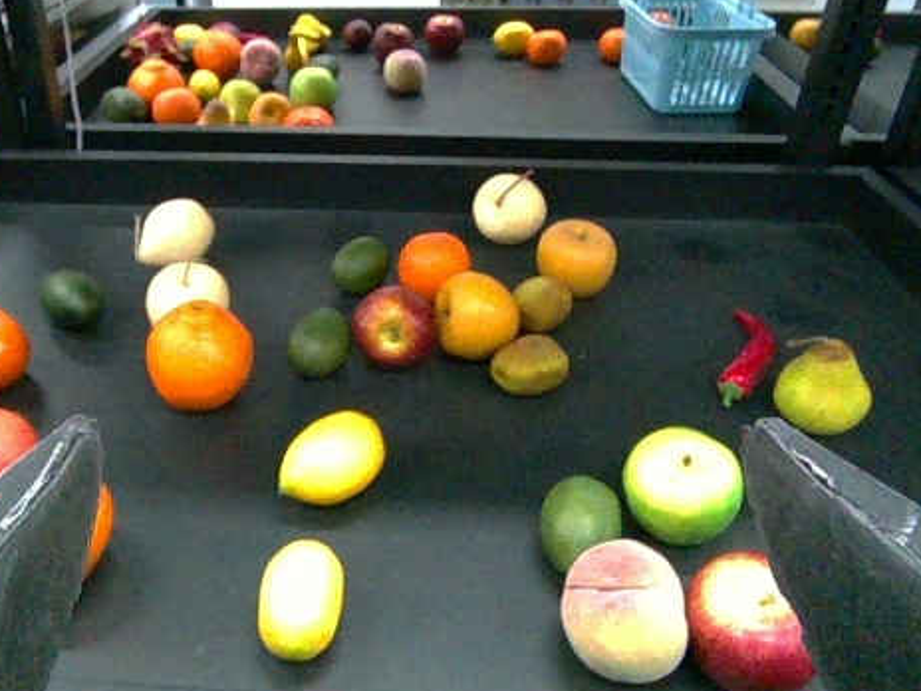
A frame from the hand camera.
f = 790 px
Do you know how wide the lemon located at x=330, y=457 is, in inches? about 2.5 inches
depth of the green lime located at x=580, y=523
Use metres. about 0.558 metres
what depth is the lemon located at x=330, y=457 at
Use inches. about 23.9 inches
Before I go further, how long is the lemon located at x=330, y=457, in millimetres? about 91 millimetres
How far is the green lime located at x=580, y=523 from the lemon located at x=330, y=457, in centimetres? about 18.8 centimetres
